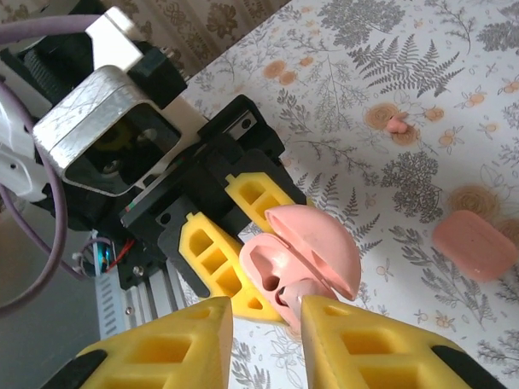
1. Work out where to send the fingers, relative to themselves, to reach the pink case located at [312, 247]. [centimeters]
right 1.7 centimeters, up 0.1 centimeters, forward 2.8 centimeters
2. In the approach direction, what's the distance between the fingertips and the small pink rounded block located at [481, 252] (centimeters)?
14.8 centimeters
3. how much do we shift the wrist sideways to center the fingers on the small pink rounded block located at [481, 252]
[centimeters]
right 17.7 centimeters
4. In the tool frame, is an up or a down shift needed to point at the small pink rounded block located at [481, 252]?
down
